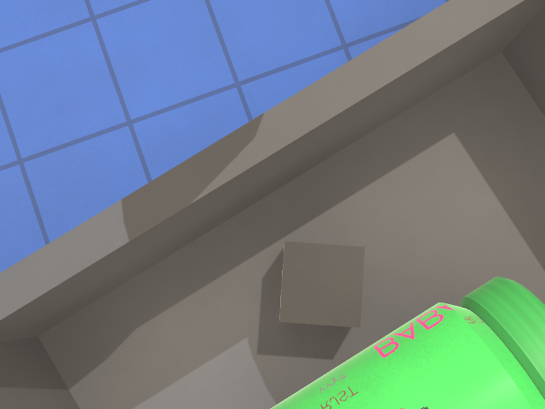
Between the cube at [322, 284] and point [413, 163], how far is it, in inches?

That's roughly 2.2 inches.

If I'm looking through this camera, how far away is point [128, 371], in inches?

Roughly 10.6 inches.

Looking at this photo, what's the depth of the cube at [322, 284], in inches?

9.8 inches, roughly.

Under 7 inches from the camera, point [507, 100]? Write 1 for yes and 0 for no.

0

how far between point [288, 360] and point [507, 100]
Give it in inches.

Around 4.5 inches, point to point.

how far is it point [172, 212] to point [82, 248]
Give it in inches.

They're about 0.9 inches apart.

Which is at less depth: point [413, 163] or point [82, 248]?

Going with point [82, 248].

